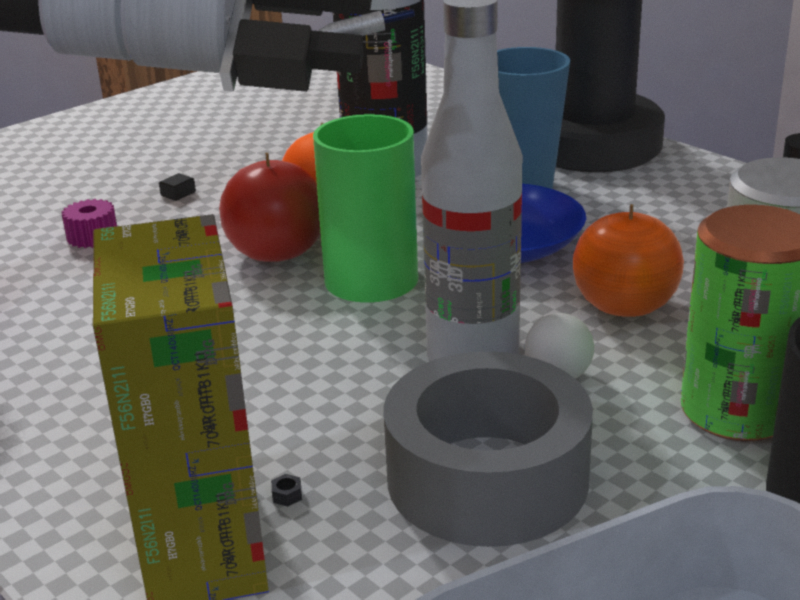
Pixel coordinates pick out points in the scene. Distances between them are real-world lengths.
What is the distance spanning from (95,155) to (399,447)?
0.60 meters

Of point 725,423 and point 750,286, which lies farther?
point 725,423

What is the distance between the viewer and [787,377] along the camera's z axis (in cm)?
57.8

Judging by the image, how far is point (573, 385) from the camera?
2.079 feet

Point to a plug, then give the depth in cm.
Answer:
(366, 23), 61.4 cm

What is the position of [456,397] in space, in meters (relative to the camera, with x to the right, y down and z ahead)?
(0.032, 0.055, 0.658)

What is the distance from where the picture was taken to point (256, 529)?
550mm

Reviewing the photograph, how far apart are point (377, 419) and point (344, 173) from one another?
0.575 ft

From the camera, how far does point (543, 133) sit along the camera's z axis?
926mm

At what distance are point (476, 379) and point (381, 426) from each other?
0.07 metres

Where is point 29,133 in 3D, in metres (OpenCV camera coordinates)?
(-0.362, -0.163, 1.132)

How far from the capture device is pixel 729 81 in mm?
2978

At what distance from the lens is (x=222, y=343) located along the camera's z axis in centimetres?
49.8

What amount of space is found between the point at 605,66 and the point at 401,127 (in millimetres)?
252

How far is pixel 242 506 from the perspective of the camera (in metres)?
0.54

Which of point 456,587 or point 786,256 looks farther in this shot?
point 786,256

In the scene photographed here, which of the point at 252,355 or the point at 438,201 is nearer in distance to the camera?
the point at 438,201

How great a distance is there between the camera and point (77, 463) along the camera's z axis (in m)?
0.67
